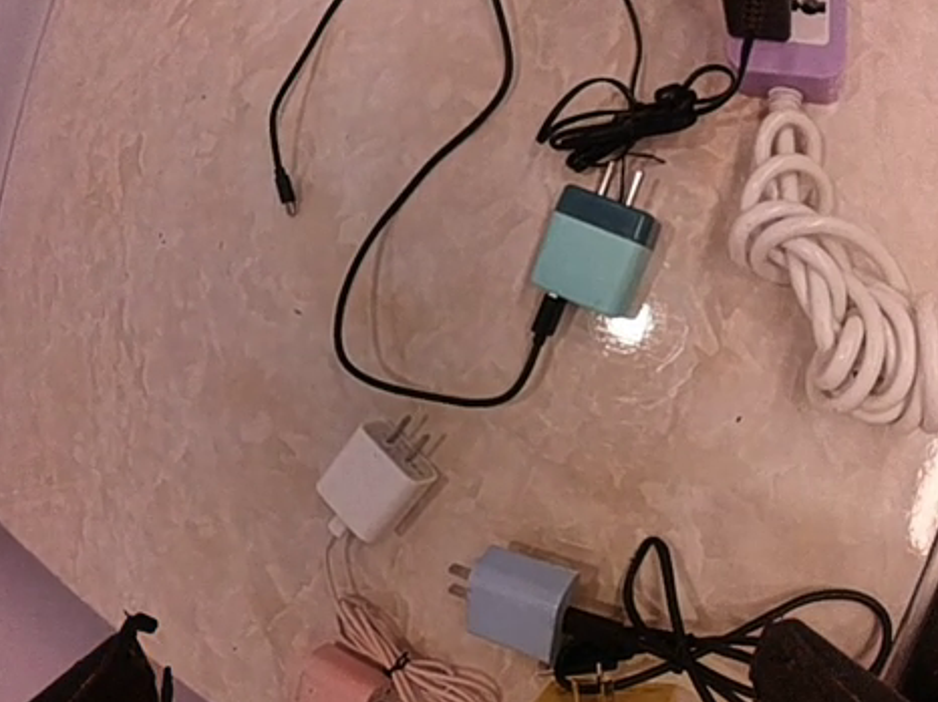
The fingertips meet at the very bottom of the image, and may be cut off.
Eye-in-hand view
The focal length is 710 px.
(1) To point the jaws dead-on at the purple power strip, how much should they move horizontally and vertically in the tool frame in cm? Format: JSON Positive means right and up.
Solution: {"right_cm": 13.9, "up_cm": 7.2}
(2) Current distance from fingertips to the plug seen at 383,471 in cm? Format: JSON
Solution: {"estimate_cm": 23.0}
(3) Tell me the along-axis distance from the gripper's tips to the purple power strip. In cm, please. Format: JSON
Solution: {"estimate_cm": 19.2}
